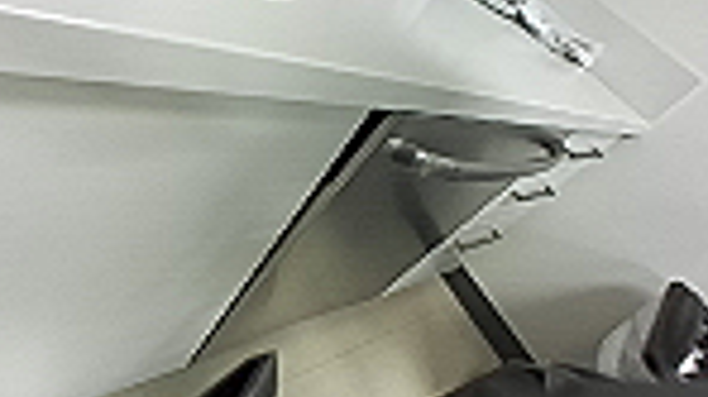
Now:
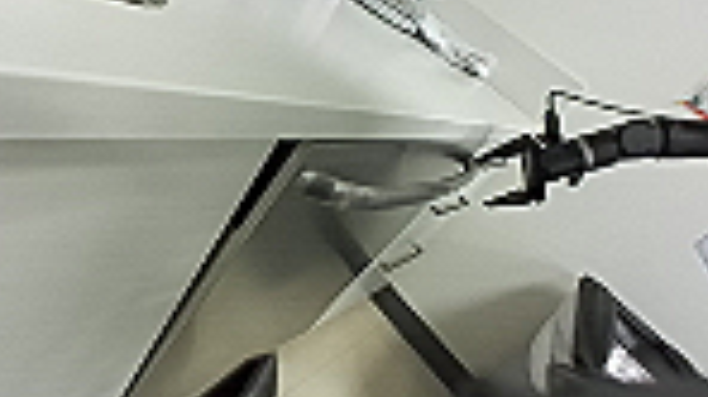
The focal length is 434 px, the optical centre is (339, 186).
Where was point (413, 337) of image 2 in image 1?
[480, 318]
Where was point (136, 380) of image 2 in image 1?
[233, 306]
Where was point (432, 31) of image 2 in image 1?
[534, 16]
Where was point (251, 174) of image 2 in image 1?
[346, 138]
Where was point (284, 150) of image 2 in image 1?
[376, 119]
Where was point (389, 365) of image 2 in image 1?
[453, 343]
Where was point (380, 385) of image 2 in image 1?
[442, 358]
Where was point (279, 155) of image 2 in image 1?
[371, 123]
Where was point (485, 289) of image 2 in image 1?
[562, 282]
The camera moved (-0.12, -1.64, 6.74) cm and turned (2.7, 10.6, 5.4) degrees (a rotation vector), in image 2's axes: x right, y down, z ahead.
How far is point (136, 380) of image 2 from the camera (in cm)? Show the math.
Same point in image 1: (233, 306)
Lens distortion: small
Without the rotation = (233, 306) rotated by (-2.7, -10.6, -5.4) degrees = (155, 351)
Shift in y = 351 - 380 = -29 px
Pixels from centre = 351 - 186 = 165 px
Depth = (focal length × move down - pixels from centre × move ahead) / shift = (434 × (-1.64) - 165 × 6.74) / (-29) = (-711.76 - 1112.1) / (-29) = -1823.86 / (-29) = 62.9 cm
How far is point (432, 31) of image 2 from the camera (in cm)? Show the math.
Same point in image 1: (534, 16)
Lens distortion: small
Without the rotation = (534, 16) rotated by (-2.7, -10.6, -5.4) degrees = (427, 36)
Shift in x = 427 - 432 = -5 px, too small to triangulate
Depth ≈ 117.2 cm
